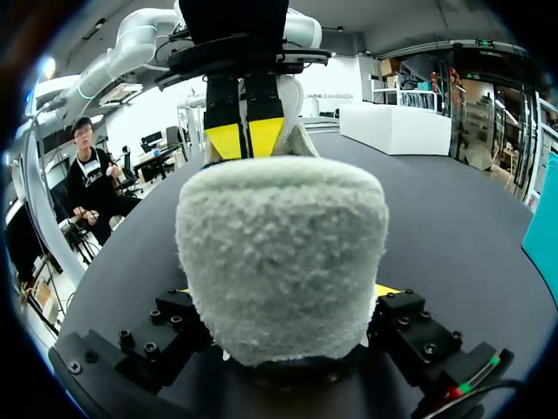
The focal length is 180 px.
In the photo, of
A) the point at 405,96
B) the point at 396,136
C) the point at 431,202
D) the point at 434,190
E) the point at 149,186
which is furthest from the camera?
the point at 149,186

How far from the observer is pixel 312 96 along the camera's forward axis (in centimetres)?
338.7

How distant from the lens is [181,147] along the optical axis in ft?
6.063

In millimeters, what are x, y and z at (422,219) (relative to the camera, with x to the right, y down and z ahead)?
(169, 6, 193)

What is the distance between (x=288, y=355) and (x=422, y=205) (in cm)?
26.5

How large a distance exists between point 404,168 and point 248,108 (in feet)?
1.273

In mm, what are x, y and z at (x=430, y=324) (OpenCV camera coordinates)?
(56, 44, 48)

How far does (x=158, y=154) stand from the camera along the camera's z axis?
1429 millimetres

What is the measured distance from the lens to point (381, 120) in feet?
1.395

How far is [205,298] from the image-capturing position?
0.167 feet

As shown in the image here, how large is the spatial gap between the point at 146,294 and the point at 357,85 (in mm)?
5210

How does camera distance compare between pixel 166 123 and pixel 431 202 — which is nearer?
pixel 431 202

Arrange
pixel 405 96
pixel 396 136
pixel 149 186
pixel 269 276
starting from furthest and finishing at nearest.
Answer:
pixel 149 186 → pixel 405 96 → pixel 396 136 → pixel 269 276

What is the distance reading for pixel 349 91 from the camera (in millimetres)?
3670

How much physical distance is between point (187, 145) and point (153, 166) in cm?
261.2

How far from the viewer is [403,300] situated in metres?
0.064

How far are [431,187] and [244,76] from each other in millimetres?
341

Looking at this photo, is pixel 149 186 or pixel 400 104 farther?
pixel 149 186

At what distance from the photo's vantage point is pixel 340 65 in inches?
132.99

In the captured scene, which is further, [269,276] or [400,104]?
[400,104]

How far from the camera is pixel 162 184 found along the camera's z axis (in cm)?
43.9

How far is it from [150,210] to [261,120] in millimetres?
348

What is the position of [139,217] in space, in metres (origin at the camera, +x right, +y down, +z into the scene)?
(-0.310, 0.006, 0.278)
